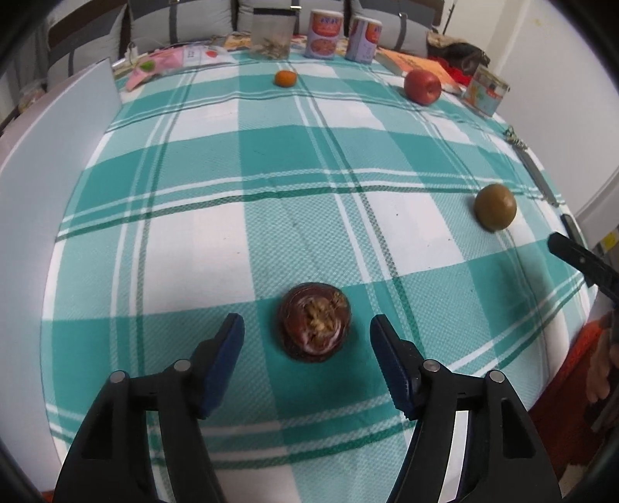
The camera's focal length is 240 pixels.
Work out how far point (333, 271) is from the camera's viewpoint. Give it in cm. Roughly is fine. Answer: 15 cm.
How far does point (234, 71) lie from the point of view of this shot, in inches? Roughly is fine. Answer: 12 in.
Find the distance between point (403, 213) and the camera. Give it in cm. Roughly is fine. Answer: 19 cm.
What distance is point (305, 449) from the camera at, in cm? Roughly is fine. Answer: 10 cm.
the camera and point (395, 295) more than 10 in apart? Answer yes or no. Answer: No.
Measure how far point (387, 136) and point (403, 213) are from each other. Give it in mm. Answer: 119 mm.
